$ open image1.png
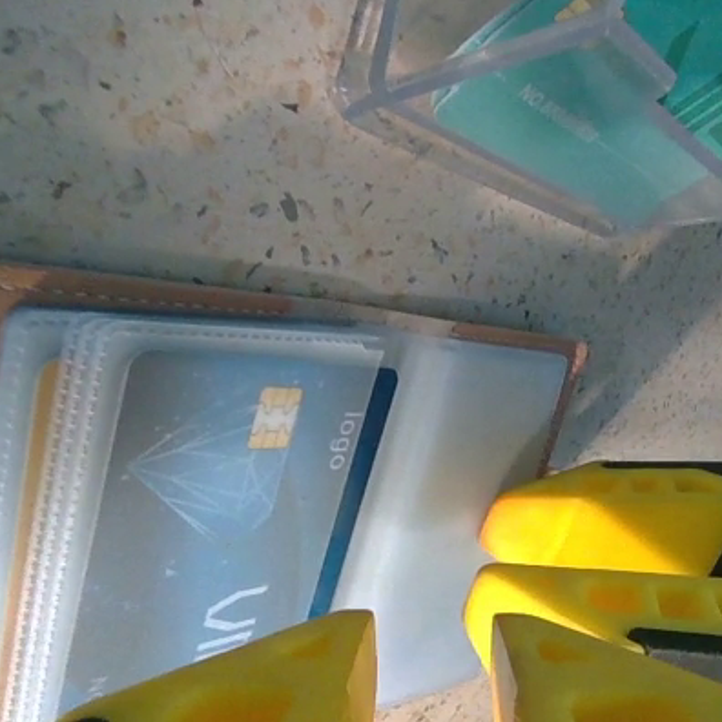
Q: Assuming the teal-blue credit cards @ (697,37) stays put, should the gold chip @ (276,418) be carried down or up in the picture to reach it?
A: up
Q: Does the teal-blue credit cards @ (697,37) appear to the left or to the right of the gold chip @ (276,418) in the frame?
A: right
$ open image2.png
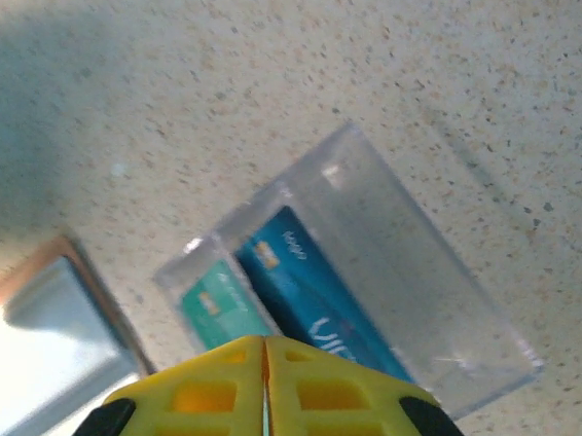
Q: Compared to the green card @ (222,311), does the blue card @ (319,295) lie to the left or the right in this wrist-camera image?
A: right
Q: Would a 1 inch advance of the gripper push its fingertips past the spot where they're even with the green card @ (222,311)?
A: No
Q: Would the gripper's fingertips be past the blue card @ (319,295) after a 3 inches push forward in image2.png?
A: Yes
